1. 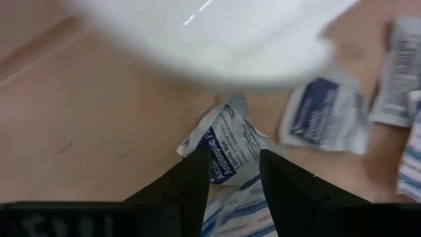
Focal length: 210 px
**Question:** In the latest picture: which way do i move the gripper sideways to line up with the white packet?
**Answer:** right

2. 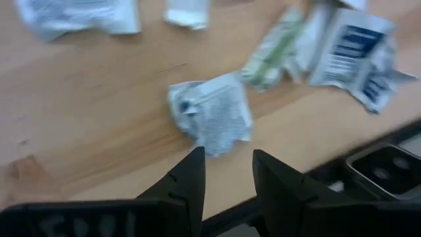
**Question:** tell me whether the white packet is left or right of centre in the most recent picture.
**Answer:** left

